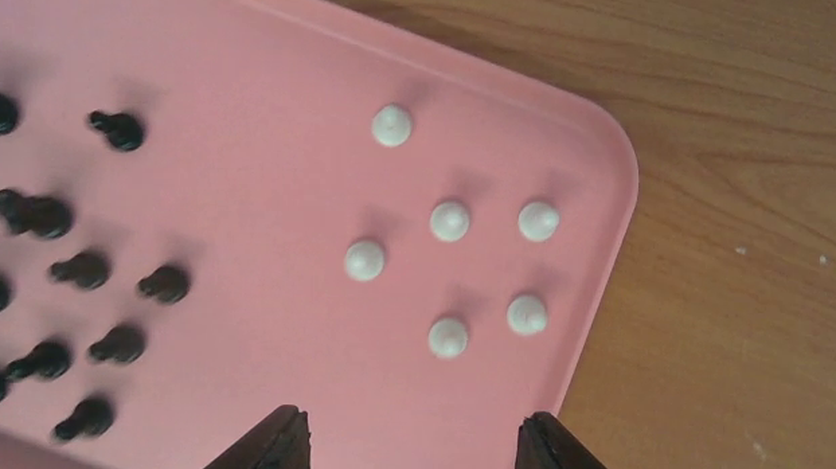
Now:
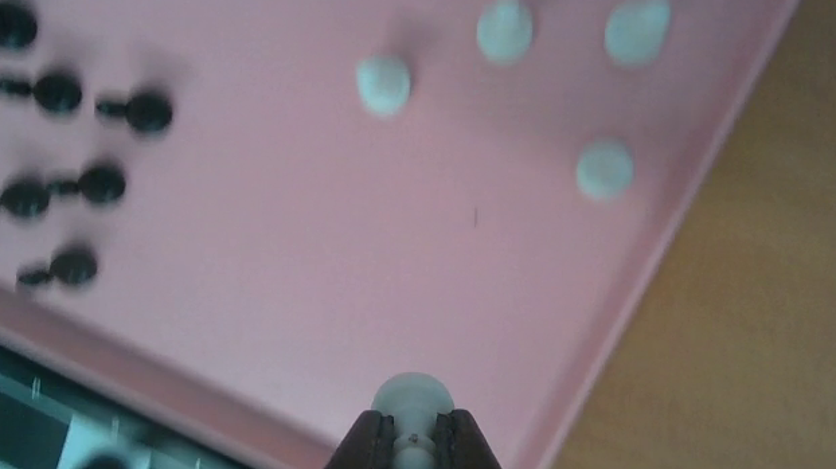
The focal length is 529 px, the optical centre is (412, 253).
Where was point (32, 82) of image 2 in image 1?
[67, 260]
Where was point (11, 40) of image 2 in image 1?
[53, 233]
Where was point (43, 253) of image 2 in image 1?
[68, 408]
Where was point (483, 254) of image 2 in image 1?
[443, 382]
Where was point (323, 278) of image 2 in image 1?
[317, 410]
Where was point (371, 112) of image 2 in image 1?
[353, 279]
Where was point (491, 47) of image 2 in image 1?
[441, 232]
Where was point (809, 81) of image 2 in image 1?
[651, 249]
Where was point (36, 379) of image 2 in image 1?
out of view
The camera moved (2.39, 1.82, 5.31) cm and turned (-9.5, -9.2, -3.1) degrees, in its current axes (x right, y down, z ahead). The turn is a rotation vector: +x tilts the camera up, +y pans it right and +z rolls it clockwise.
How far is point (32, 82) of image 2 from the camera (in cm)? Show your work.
Same point in image 1: (67, 260)
Lens distortion: small
With the camera's turn undone = (67, 260) rotated by (9.5, 9.2, 3.1) degrees = (176, 159)
Shift in x = 176 - 32 = 144 px
Pixels from centre = 176 - 412 = -236 px
Depth = (focal length · move right - pixels from centre · move ahead) / shift = (529 · 2.39 - (-236) · 5.31) / 144 = (1264.31 - (-1253.16)) / 144 = 2517.47 / 144 = 17.5 cm
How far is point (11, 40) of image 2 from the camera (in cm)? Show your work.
Same point in image 1: (53, 233)
Lens distortion: small
With the camera's turn undone = (53, 233) rotated by (9.5, 9.2, 3.1) degrees = (163, 133)
Shift in x = 163 - 11 = 152 px
Pixels from centre = 163 - 412 = -249 px
Depth = (focal length · move right - pixels from centre · move ahead) / shift = (529 · 2.39 - (-249) · 5.31) / 152 = (1264.31 - (-1322.19)) / 152 = 2586.5 / 152 = 17.0 cm
